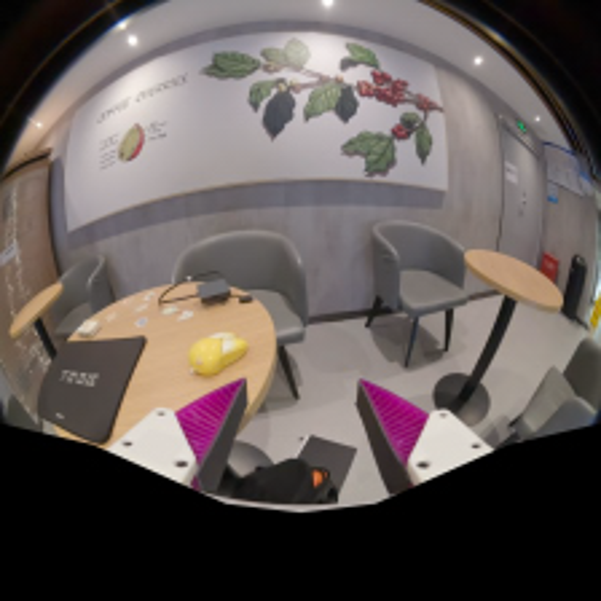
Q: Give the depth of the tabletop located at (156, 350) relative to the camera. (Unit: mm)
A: 361
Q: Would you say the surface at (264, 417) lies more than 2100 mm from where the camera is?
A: no
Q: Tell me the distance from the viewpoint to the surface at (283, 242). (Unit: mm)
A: 1173
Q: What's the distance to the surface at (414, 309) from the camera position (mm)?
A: 1149
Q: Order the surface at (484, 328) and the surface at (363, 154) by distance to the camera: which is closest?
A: surface at (363, 154)
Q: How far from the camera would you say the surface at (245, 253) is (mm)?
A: 1254
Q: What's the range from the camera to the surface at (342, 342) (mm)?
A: 1658
